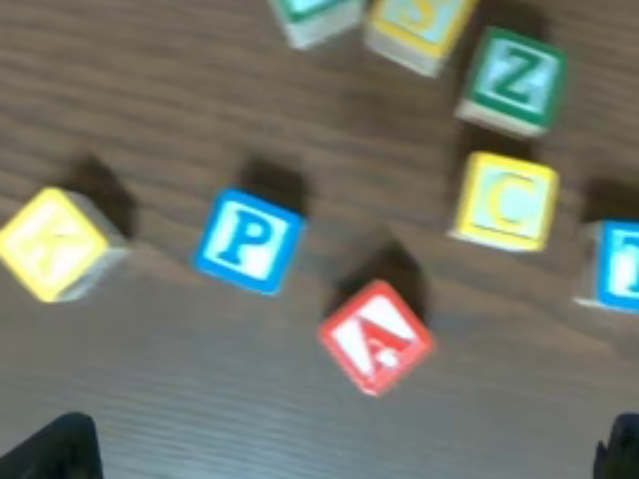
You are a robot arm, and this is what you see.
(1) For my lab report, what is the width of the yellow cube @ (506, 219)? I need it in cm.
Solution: 3.2 cm.
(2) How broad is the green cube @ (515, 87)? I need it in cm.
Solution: 3.3 cm.
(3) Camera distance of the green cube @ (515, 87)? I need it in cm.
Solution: 28.0 cm.
